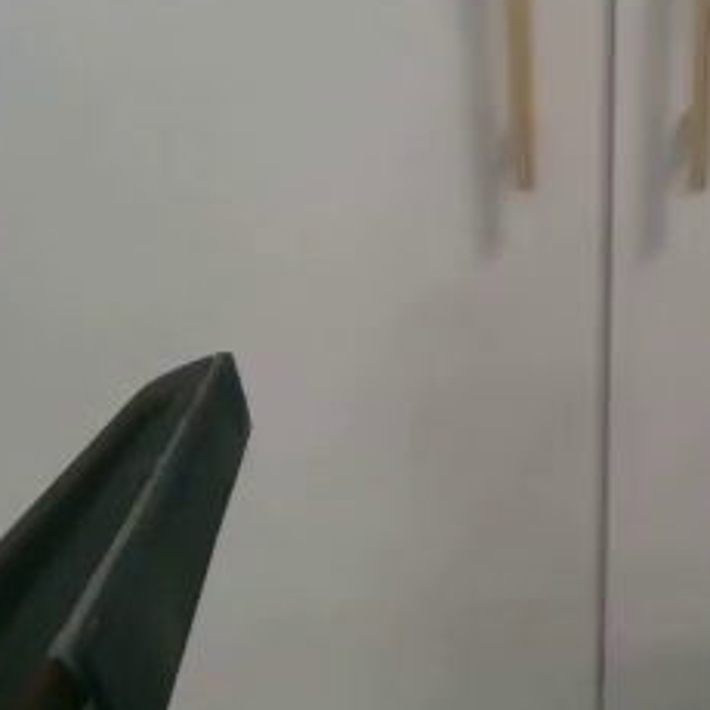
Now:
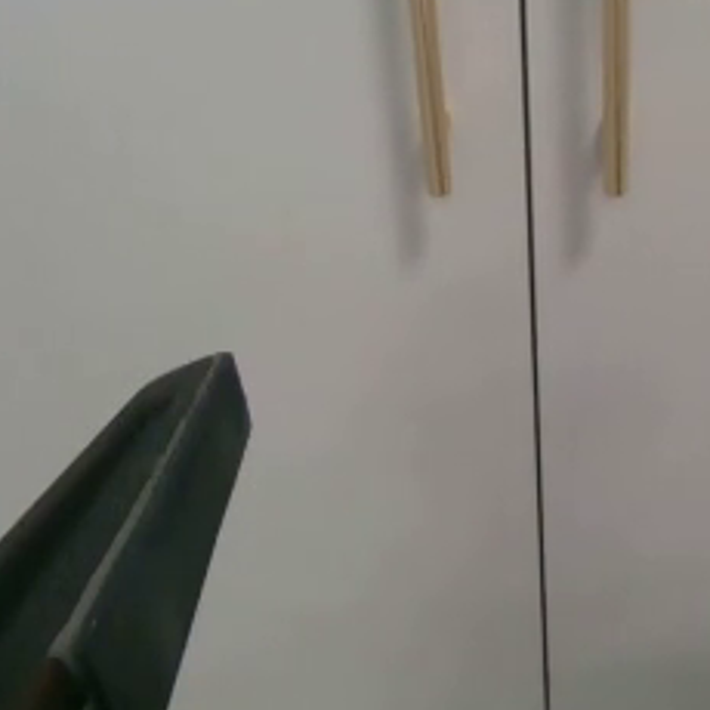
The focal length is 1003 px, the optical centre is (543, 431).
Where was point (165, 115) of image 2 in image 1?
[251, 109]
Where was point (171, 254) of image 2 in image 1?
[250, 247]
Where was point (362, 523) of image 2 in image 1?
[425, 516]
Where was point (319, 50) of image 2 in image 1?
[408, 45]
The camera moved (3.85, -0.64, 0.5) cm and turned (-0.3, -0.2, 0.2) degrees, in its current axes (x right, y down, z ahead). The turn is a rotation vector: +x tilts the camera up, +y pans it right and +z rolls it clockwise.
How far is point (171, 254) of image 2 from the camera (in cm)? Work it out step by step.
Match in image 1: (250, 247)
Lens distortion: small
Without the rotation = (250, 247) rotated by (0.3, 0.2, -0.2) degrees = (253, 243)
Parallax in x = 253 - 171 = 82 px
Pixels from centre = 253 - 543 = -290 px
Depth = (focal length * move right - pixels from centre * move ahead) / parallax = (1003 * 3.85 - (-290) * 0.5) / 82 = (3861.55 - (-145)) / 82 = 4006.55 / 82 = 48.9 cm
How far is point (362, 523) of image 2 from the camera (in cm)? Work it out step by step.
Match in image 1: (425, 516)
Lens distortion: small
Without the rotation = (425, 516) rotated by (0.3, 0.2, -0.2) degrees = (429, 511)
Parallax in x = 429 - 362 = 67 px
Pixels from centre = 429 - 543 = -114 px
Depth = (focal length * move right - pixels from centre * move ahead) / parallax = (1003 * 3.85 - (-114) * 0.5) / 67 = (3861.55 - (-57)) / 67 = 3918.55 / 67 = 58.5 cm
